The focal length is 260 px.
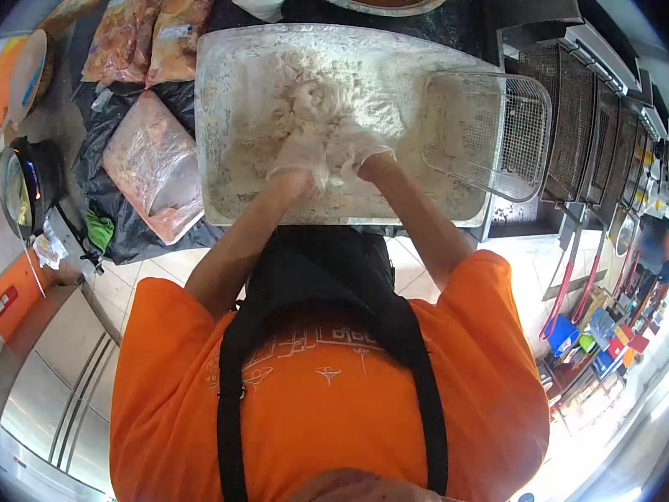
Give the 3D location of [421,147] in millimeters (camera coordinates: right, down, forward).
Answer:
(190, -222, 502)

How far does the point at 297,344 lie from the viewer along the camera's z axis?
0.222m

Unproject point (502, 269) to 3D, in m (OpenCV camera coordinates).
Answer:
(0.223, 0.024, 0.287)

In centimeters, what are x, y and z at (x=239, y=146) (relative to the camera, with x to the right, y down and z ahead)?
(-18.8, -21.0, 46.2)

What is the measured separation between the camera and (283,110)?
1.402 ft

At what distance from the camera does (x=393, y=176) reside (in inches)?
14.36

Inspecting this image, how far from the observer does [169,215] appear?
514 mm

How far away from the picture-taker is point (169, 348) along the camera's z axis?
0.699 feet

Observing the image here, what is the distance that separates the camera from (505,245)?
6.132ft

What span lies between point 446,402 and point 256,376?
0.525ft

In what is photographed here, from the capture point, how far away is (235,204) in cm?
42.7

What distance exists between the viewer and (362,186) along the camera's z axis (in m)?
0.562

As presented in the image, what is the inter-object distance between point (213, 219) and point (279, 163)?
0.147 m

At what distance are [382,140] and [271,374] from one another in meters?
0.471

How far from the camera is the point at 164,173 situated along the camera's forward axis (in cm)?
45.4
